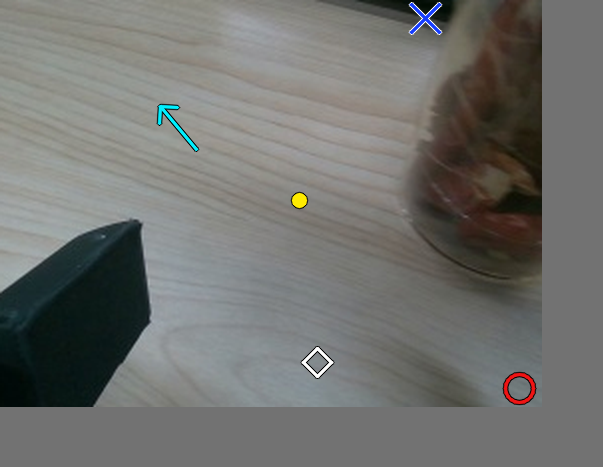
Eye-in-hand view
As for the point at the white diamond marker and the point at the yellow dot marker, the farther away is the point at the yellow dot marker.
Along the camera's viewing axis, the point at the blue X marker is 0.223 metres out.
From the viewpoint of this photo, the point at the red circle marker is 0.108 metres away.
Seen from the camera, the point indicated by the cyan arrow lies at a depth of 0.178 metres.
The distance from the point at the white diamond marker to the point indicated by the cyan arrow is 0.117 metres.
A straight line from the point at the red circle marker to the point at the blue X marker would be 0.188 metres long.
